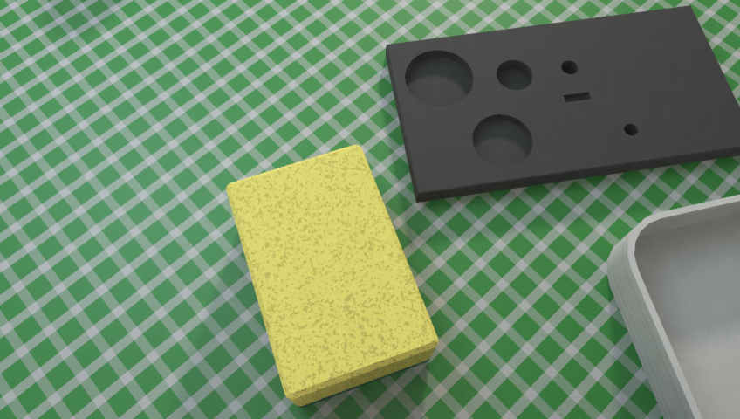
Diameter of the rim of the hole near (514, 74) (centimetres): 1.9 cm
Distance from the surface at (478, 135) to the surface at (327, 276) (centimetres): 11.8 cm
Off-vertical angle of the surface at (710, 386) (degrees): 90°
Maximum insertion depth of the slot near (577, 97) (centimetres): 0.4 cm
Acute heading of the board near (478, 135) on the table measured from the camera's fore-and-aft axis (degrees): 81°
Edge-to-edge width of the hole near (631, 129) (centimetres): 0.7 cm
